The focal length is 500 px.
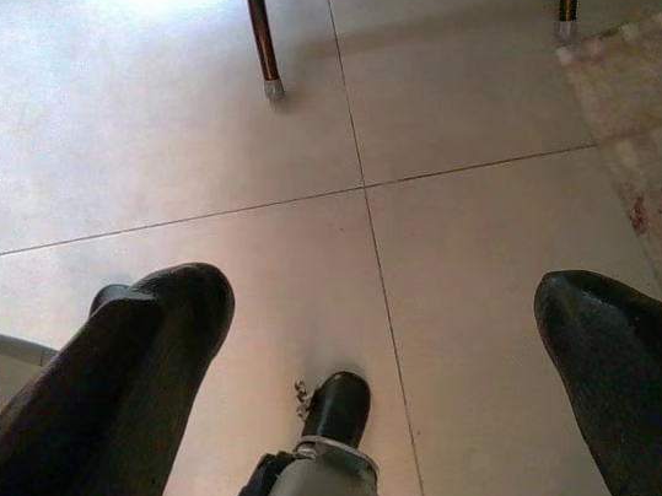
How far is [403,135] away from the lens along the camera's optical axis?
68.0 cm

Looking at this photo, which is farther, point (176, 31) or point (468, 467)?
point (176, 31)

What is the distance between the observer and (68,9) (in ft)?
2.455

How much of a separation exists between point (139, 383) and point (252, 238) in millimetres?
616

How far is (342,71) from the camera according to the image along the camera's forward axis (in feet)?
2.289

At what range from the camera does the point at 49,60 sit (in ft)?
2.423

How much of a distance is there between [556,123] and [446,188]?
0.183 m

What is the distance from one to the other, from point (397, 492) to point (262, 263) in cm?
33.8

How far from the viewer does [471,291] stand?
64.7cm

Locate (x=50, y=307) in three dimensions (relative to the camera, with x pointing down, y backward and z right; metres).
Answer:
(0.081, -0.686, -0.380)

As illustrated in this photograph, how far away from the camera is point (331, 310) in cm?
65.6

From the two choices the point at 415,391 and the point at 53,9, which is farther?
the point at 53,9

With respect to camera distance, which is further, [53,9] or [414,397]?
[53,9]

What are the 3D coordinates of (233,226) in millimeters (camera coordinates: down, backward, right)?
(-29, -680, -132)

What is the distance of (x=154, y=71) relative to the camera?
28.40 inches

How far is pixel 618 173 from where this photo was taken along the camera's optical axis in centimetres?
66.0

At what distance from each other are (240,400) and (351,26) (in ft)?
1.776

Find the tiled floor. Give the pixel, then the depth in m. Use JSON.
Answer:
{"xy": [443, 287], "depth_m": 0.650}
